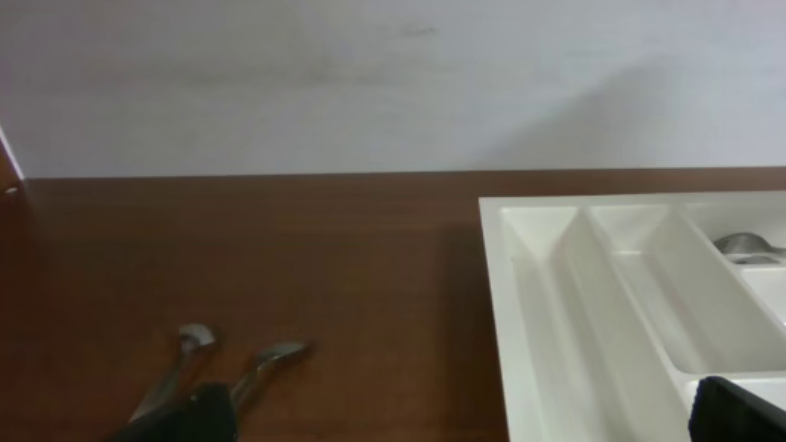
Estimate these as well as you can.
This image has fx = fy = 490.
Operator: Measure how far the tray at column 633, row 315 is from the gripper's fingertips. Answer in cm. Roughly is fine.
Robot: 24 centimetres
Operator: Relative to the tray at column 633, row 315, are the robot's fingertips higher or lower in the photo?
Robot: lower
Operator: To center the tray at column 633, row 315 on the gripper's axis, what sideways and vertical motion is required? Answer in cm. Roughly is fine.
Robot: right: 11 centimetres, down: 11 centimetres
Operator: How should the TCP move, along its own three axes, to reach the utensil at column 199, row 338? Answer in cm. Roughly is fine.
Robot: left: 19 centimetres, down: 15 centimetres, forward: 21 centimetres
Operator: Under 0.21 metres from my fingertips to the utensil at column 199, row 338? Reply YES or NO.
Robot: NO
